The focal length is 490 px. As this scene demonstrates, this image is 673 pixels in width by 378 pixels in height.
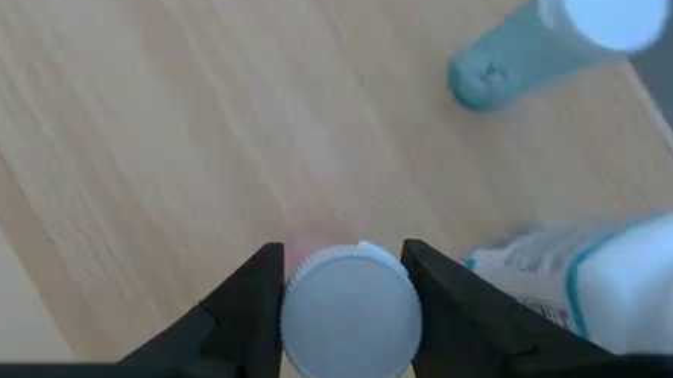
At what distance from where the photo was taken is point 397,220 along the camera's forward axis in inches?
6.33

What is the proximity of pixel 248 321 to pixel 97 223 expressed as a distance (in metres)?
0.090

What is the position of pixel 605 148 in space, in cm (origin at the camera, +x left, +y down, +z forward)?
(-9.3, -1.4, 17.9)

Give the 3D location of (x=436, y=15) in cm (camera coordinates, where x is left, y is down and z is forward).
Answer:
(-3.4, -5.9, 17.0)

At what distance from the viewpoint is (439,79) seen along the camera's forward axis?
0.168 m

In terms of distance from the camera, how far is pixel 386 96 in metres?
0.164

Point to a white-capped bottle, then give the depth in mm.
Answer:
[350, 325], 88 mm

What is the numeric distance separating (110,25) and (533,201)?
150 millimetres

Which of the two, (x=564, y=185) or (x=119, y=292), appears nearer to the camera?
(x=119, y=292)

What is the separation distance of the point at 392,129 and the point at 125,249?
0.092 metres

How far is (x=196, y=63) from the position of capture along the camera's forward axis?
152 millimetres

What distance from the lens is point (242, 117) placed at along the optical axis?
15.3 cm

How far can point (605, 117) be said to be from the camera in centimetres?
18.1

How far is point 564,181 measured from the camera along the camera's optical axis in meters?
0.175

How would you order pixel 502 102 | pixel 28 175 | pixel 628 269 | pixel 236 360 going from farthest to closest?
pixel 502 102 → pixel 28 175 → pixel 628 269 → pixel 236 360

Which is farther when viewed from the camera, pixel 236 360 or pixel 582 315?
pixel 582 315

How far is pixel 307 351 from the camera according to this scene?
87 millimetres
